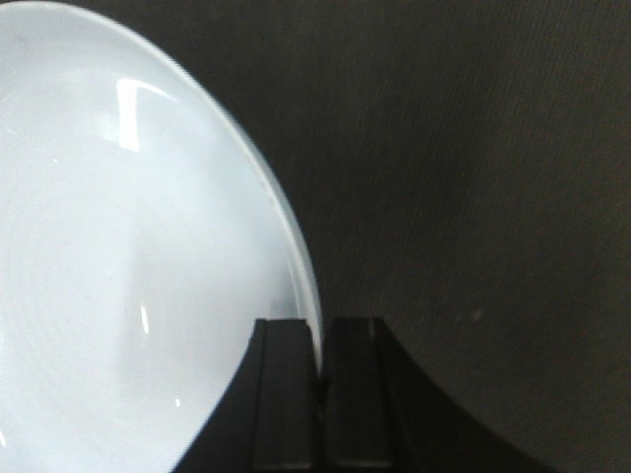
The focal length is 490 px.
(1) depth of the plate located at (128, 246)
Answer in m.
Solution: Around 0.154 m.
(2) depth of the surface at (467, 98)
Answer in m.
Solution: Around 0.214 m.
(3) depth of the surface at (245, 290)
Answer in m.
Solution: Around 0.144 m.
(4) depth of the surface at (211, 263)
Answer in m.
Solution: Around 0.148 m.
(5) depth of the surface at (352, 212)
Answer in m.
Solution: Around 0.225 m.
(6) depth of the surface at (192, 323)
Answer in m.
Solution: Around 0.151 m.
